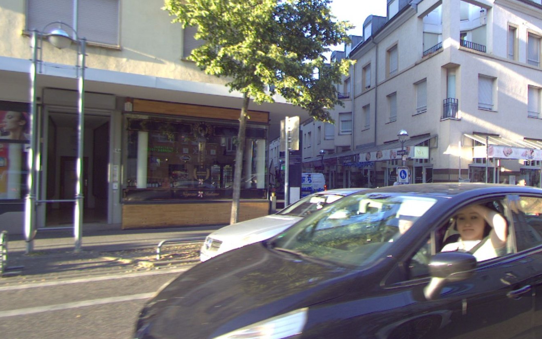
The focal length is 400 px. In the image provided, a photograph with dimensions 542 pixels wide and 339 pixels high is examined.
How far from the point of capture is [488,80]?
19078 mm

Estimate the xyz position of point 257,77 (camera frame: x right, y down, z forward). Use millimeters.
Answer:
(-280, -2004, 9116)

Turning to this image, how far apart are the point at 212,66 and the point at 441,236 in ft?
18.2

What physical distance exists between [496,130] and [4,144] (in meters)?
19.8

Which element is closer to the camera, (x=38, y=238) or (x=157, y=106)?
(x=38, y=238)

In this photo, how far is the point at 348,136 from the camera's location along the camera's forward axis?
30.4 m

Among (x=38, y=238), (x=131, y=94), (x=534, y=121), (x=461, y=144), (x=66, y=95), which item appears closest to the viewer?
(x=38, y=238)

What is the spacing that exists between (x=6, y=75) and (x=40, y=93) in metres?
0.86

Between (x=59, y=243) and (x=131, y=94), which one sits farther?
(x=131, y=94)

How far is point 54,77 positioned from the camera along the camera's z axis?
1022 centimetres

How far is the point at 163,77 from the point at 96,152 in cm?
616

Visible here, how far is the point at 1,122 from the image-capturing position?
1079 cm

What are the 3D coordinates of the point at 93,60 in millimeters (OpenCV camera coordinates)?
(-4846, -2911, 11657)

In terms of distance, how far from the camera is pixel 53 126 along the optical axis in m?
16.2

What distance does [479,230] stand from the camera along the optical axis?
300 centimetres

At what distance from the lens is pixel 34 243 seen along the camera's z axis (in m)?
9.28

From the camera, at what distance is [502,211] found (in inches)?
110

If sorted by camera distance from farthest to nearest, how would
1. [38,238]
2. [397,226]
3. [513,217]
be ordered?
1. [38,238]
2. [397,226]
3. [513,217]

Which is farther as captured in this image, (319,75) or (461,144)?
(461,144)

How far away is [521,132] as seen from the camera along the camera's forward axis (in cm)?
1976

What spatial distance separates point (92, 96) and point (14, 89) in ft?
5.79

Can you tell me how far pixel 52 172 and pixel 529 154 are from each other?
20.7 m

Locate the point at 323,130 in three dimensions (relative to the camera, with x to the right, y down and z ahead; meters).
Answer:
(4.70, -3.29, 35.09)
